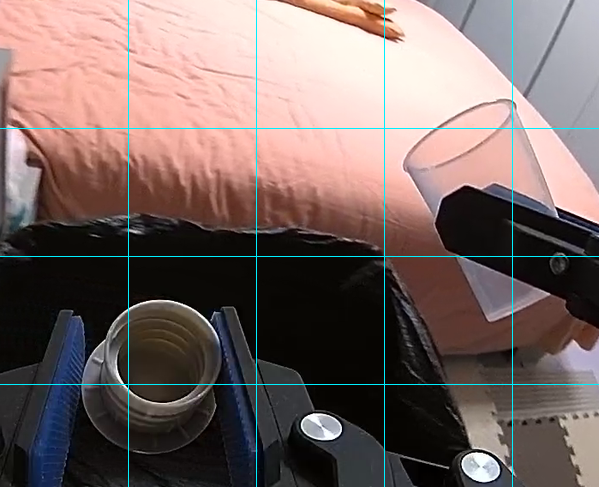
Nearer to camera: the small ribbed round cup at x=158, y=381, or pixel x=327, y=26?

The small ribbed round cup at x=158, y=381

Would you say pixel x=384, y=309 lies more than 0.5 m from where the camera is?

No

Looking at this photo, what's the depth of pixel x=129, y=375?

0.11 m

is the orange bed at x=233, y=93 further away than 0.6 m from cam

Yes

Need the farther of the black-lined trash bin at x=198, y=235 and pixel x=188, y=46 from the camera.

Pixel x=188, y=46

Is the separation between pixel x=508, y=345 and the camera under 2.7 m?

Yes

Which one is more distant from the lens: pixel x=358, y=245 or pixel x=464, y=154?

Pixel x=358, y=245

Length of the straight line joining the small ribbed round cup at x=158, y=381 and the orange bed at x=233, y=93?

0.95 m

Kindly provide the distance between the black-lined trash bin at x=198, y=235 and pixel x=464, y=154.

0.29 m

